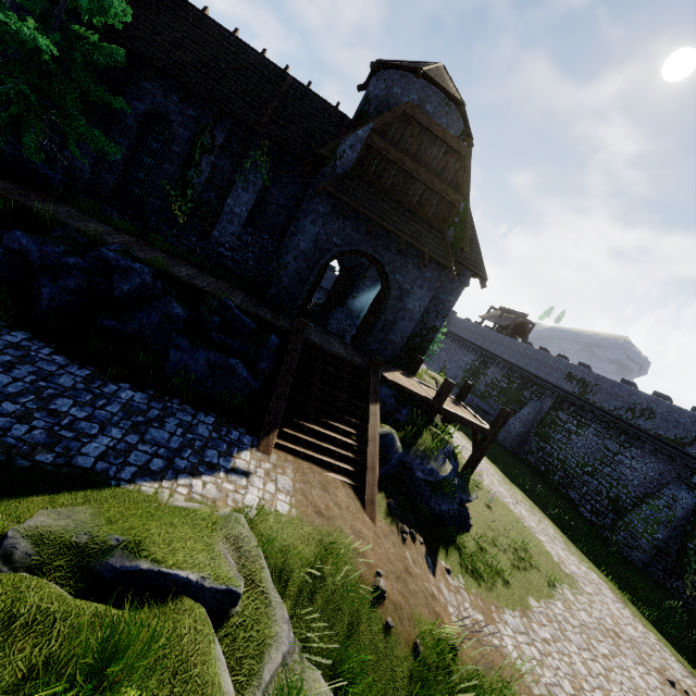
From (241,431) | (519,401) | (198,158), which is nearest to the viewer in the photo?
(241,431)

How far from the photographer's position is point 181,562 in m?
4.11

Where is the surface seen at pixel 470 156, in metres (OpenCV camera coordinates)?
(4.74, -7.44, 13.49)

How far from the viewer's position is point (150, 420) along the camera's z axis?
7.11 metres

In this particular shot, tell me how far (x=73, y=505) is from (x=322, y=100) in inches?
699

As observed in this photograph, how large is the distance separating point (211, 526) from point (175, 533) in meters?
0.67

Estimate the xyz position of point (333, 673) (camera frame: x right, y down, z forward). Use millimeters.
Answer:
(-219, 4859, 5191)

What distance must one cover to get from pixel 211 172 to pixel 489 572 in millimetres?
18848

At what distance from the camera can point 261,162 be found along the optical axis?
48.1 feet

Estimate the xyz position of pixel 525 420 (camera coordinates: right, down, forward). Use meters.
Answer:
(17.60, 7.16, 34.44)

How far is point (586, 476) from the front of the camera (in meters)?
28.0

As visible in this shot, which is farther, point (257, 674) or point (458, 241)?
point (458, 241)

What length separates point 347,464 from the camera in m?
9.43

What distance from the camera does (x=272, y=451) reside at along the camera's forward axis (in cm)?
838

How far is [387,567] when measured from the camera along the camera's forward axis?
25.4 ft

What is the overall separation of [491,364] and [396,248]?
34.3 m

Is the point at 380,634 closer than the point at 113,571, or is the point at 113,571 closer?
the point at 113,571

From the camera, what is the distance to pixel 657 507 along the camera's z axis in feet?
72.9

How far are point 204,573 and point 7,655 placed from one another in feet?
5.58

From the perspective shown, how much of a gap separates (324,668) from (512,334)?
161ft

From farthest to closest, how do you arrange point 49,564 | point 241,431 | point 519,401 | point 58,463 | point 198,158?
point 519,401
point 198,158
point 241,431
point 58,463
point 49,564

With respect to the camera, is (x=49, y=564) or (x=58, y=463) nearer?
(x=49, y=564)

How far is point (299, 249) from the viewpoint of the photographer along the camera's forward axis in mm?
13305
